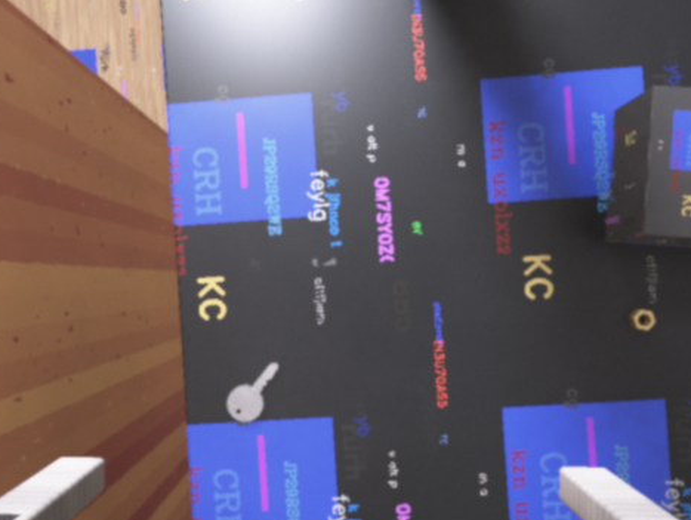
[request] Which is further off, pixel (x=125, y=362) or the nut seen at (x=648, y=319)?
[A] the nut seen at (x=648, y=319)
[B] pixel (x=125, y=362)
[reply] [B]
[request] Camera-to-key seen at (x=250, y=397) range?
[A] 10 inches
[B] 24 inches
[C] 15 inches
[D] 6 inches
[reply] [C]
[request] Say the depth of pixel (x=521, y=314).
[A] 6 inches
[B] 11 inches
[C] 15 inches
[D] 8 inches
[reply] [C]
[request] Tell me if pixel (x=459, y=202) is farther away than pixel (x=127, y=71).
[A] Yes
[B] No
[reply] [B]
